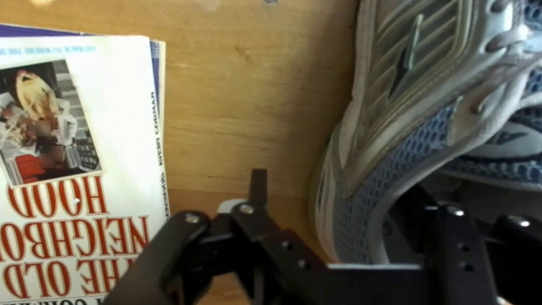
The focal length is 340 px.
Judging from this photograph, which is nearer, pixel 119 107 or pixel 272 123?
pixel 119 107

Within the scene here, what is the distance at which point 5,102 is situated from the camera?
0.531ft

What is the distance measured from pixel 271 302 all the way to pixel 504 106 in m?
0.103

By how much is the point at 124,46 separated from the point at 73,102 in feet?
0.121

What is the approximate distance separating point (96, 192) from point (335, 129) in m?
0.141

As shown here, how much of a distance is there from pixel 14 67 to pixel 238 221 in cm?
13.3

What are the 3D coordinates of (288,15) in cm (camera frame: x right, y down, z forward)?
(1.0, -8.1, 20.4)

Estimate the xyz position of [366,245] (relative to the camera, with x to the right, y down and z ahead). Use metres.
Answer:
(0.045, 0.044, 0.165)

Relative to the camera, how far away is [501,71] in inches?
4.94

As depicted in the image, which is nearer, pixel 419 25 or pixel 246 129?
pixel 419 25

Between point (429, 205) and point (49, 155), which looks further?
point (49, 155)

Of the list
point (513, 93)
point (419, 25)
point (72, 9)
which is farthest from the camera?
point (72, 9)

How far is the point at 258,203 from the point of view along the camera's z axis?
130mm

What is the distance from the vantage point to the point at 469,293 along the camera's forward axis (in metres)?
0.076

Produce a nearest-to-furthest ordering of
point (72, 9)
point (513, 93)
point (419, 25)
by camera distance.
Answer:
point (513, 93) → point (419, 25) → point (72, 9)

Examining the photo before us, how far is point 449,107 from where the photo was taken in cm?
13.4

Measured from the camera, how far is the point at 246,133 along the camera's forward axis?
0.222 metres

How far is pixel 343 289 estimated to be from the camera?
0.250ft

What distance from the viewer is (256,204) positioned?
0.419ft

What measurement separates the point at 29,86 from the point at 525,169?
212 millimetres

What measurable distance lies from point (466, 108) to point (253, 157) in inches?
5.14

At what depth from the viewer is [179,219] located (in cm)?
11.3

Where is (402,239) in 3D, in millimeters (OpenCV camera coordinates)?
(62, 41, 165)
